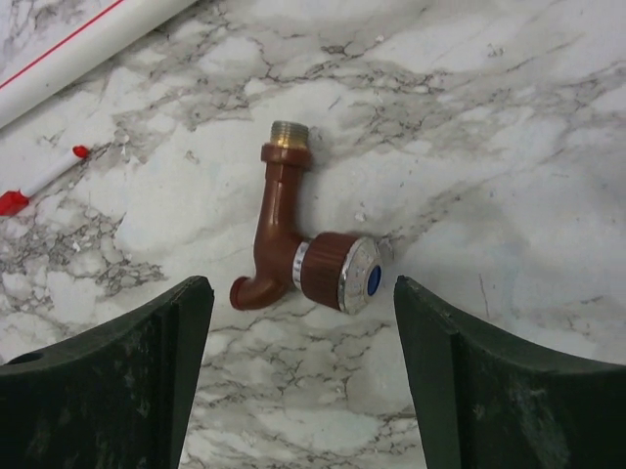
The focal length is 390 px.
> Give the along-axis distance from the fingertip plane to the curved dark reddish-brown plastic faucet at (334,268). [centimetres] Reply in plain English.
To be level with the curved dark reddish-brown plastic faucet at (334,268), the gripper must still advance 1.9 cm.
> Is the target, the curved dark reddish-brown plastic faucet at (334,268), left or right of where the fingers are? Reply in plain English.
The lateral correction needed for the curved dark reddish-brown plastic faucet at (334,268) is to the right.
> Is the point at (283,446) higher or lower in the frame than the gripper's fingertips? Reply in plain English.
In the frame, the point at (283,446) appears lower than the gripper's fingertips.
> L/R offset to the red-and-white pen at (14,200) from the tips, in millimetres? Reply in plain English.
The side offset from the fingertips to the red-and-white pen at (14,200) works out to 235 mm to the left.
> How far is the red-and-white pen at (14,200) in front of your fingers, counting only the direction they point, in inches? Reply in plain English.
The remaining forward travel before the fingers are even with the red-and-white pen at (14,200) is 5.4 in.
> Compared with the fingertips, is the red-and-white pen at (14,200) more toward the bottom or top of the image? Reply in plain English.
The red-and-white pen at (14,200) is nearer the top of the image than the fingertips.
